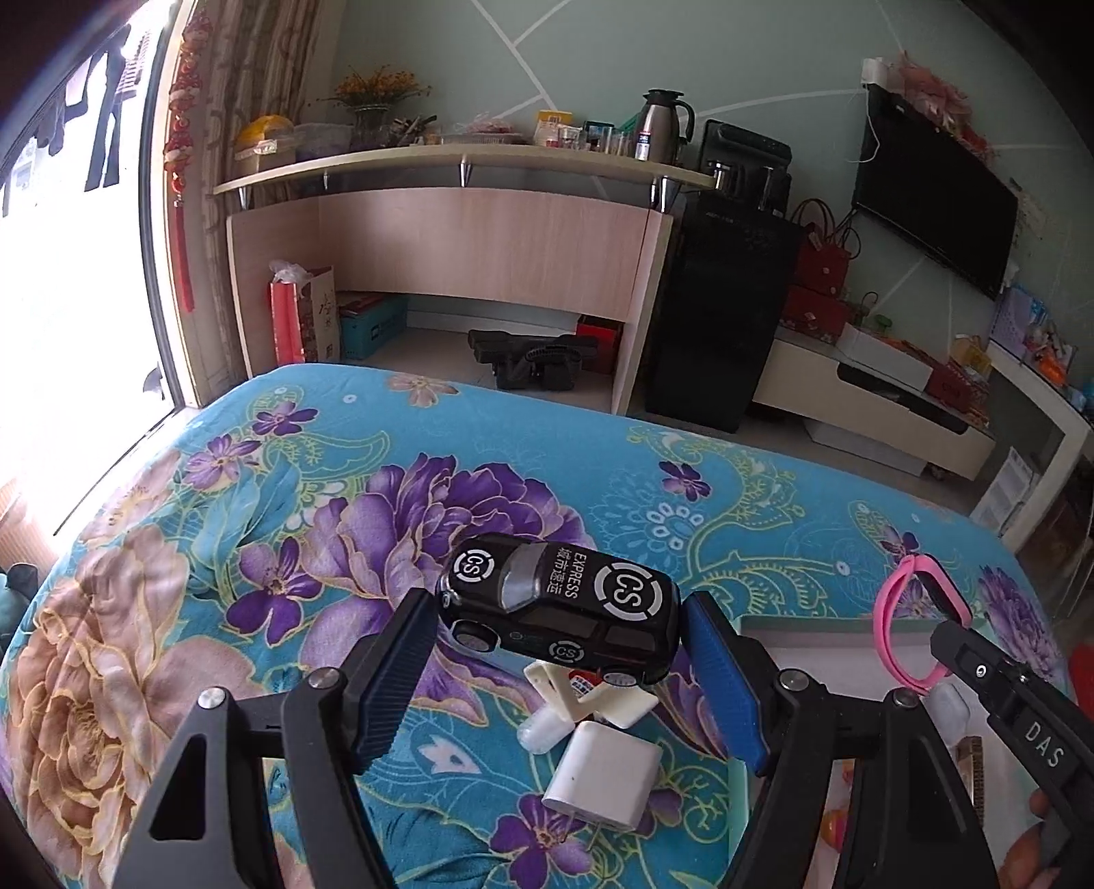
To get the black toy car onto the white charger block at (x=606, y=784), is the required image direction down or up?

down

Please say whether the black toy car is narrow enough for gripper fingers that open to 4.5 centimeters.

yes

